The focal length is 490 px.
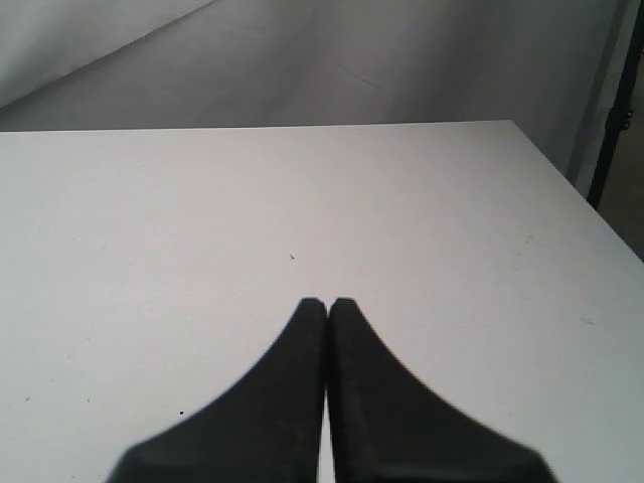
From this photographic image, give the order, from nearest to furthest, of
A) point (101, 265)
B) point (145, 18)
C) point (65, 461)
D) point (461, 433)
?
point (461, 433) < point (65, 461) < point (101, 265) < point (145, 18)

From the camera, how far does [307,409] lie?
69mm

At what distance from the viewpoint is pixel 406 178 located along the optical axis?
0.55 metres

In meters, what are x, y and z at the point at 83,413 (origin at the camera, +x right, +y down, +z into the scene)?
(-0.146, 0.117, 0.307)

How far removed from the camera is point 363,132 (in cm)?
64.8

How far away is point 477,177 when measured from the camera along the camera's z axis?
549 mm

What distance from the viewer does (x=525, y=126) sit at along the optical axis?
835 mm

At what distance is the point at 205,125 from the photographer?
0.81 metres

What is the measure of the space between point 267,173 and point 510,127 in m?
0.34

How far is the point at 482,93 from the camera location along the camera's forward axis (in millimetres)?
798

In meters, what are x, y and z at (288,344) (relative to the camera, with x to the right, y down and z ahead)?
(-0.006, 0.023, 0.091)

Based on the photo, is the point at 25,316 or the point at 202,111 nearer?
the point at 25,316

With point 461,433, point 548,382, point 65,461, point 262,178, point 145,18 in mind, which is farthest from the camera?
point 145,18

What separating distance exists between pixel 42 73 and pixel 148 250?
0.50 meters

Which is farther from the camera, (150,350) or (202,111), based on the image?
(202,111)

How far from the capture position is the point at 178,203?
504 millimetres

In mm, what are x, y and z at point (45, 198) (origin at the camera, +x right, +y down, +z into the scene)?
(-281, -24, 512)

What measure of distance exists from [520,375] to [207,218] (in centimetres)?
30.4

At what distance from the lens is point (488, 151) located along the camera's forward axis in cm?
60.3

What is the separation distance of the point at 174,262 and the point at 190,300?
0.05 metres

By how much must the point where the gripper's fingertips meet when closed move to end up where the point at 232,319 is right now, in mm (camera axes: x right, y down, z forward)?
(-67, 39, 252)

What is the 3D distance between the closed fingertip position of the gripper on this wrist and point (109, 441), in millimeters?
231

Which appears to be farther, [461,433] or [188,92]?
[188,92]

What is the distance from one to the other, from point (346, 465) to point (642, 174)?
98.9 centimetres

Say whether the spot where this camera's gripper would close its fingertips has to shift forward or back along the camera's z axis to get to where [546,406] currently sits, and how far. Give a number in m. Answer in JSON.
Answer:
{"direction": "forward", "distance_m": 0.193}

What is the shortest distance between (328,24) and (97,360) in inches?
22.67

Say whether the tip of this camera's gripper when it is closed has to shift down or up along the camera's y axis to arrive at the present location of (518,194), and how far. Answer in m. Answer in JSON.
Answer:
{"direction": "up", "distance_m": 0.062}
